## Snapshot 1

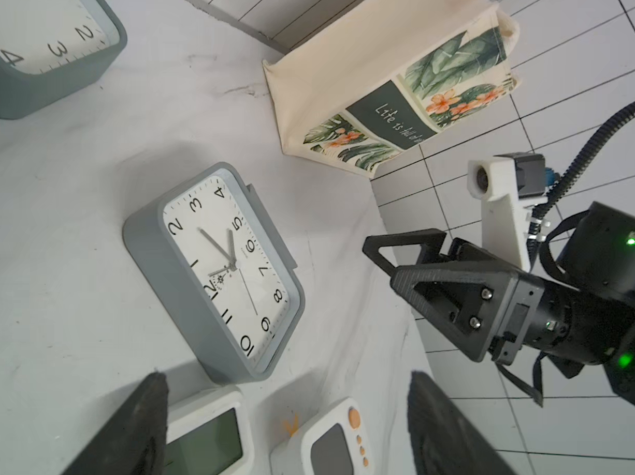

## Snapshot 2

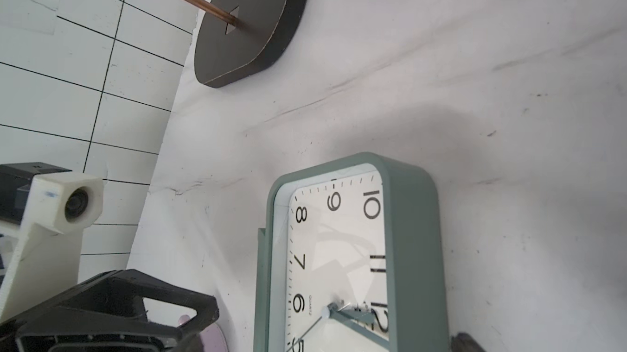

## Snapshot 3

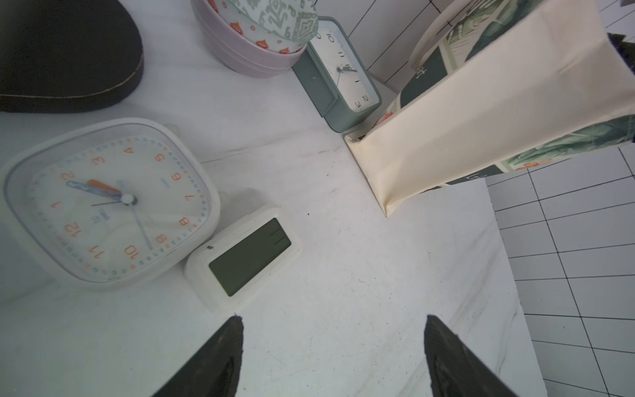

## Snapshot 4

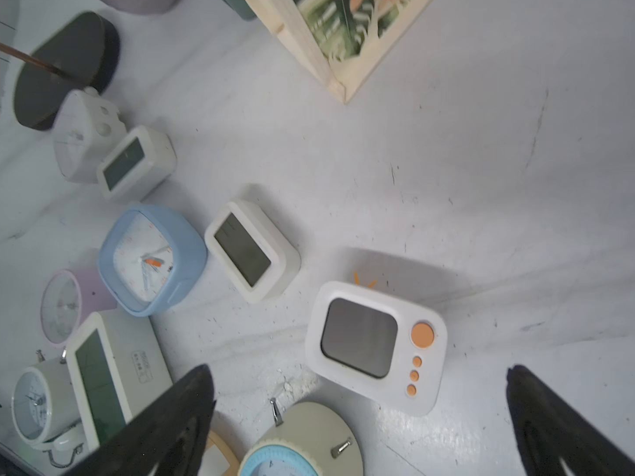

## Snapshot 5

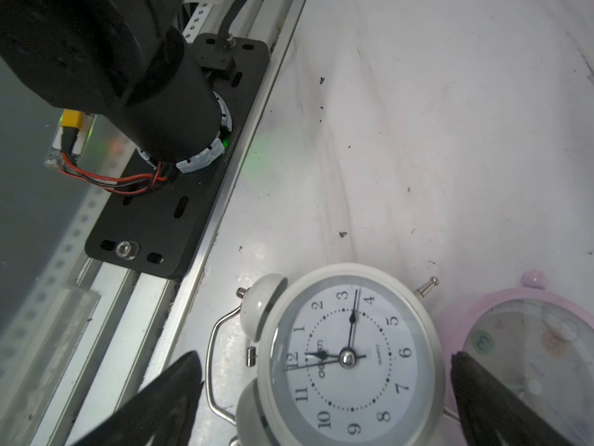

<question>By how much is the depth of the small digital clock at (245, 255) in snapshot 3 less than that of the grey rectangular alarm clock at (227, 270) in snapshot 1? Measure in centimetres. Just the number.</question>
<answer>9.9</answer>
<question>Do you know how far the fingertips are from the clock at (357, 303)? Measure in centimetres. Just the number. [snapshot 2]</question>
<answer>6.1</answer>
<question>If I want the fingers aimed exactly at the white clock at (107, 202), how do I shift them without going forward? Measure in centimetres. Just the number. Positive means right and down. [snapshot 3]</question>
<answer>-13.5, -2.5</answer>
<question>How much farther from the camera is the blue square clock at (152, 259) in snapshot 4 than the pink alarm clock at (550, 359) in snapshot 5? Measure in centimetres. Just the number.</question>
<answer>16.8</answer>
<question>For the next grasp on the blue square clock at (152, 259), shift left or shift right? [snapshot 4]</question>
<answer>left</answer>
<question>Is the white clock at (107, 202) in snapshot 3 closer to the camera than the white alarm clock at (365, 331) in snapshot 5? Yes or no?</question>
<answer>no</answer>
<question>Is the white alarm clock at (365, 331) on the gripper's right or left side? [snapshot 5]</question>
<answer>right</answer>
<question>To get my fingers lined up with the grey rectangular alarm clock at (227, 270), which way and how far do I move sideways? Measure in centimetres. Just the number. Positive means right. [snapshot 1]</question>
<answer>-4.1</answer>
